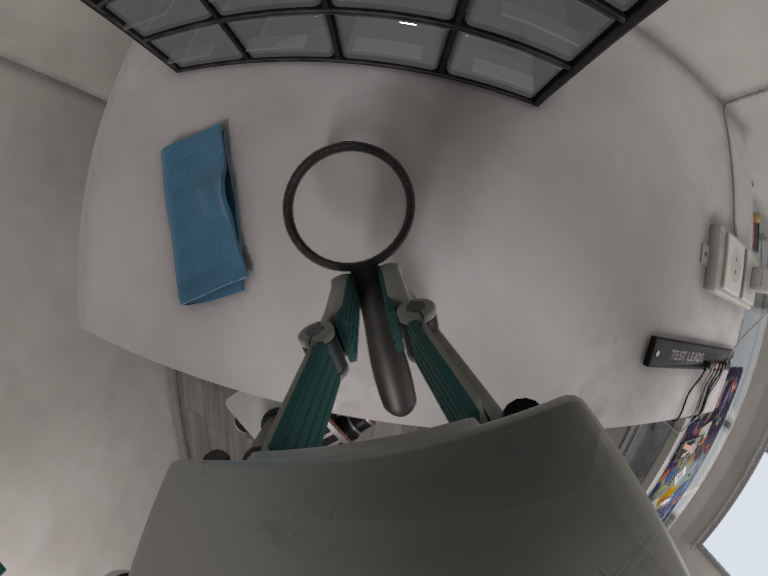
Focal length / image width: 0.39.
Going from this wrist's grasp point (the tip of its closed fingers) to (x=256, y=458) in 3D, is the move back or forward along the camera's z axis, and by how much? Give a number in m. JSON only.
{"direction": "back", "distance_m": 0.115}

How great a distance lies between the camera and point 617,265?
252mm

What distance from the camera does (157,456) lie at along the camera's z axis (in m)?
1.222

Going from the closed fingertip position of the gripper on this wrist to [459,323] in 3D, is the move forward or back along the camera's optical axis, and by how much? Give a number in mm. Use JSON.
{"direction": "forward", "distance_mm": 87}

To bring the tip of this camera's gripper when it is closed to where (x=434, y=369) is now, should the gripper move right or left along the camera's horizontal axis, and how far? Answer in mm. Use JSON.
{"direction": "right", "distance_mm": 25}

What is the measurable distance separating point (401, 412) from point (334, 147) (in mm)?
179

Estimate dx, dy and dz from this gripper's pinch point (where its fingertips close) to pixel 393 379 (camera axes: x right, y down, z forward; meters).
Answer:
(0.015, 0.053, 0.013)

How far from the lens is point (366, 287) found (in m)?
0.181

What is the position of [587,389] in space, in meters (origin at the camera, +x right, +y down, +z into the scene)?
(0.233, 0.116, 0.271)

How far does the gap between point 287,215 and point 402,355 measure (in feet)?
0.378

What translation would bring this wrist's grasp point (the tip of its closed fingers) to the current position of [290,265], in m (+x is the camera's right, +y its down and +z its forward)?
(-0.074, -0.026, 0.080)

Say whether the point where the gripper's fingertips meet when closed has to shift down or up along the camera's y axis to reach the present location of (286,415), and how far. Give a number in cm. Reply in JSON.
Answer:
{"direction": "down", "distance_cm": 3.4}

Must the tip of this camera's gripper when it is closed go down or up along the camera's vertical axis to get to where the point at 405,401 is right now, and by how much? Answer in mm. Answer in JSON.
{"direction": "down", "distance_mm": 70}

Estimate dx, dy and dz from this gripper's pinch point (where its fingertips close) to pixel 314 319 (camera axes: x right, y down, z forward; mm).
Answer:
(-53, 22, 86)

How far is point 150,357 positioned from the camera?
0.265 m

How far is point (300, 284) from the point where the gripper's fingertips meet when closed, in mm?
105

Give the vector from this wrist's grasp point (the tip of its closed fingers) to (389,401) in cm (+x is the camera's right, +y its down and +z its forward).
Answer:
(1.2, 7.0, 1.6)

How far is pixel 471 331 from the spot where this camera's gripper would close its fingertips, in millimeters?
129

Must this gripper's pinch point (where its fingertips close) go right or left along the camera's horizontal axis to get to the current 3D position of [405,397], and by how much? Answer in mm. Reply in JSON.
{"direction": "right", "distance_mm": 23}
